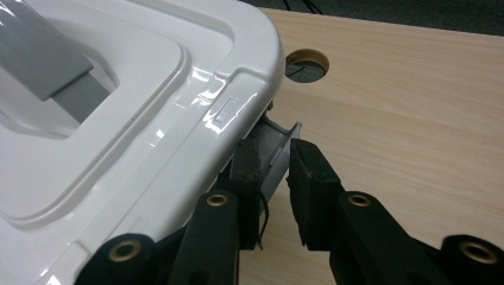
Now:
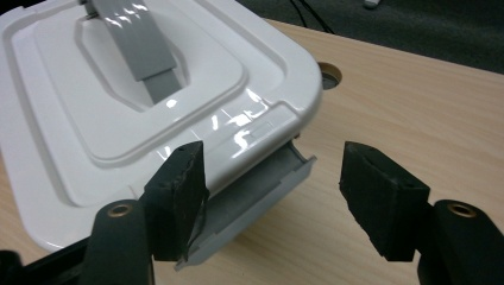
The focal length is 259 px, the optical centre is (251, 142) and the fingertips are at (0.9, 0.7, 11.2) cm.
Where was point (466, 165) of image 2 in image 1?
[488, 157]
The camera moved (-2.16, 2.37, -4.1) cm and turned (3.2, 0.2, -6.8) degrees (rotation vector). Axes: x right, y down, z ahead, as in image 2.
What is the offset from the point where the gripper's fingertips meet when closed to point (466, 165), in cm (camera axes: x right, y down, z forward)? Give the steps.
Same point in image 1: (488, 157)
Lens distortion: small
Corrected for the turn = (488, 157) rotated by (-3.2, -0.2, 6.8) degrees = (484, 200)
Shift in y = 200 - 165 = 35 px
Pixels from centre = 200 - 142 = 58 px
Depth = (focal length × move down - pixels from centre × move ahead) / shift = (259 × 2.37 - 58 × (-4.1)) / 35 = (613.83 - (-237.8)) / 35 = 851.63 / 35 = 24.3 cm
Right of the camera ≈ 20.4 cm
Down from the camera ≈ 2.2 cm
Offset = (right, down, depth) - fingertips = (20.4, 2.2, 24.3) - (0.9, 0.7, 11.2) = (19.5, 1.5, 13.1) cm
Between the fingers? no
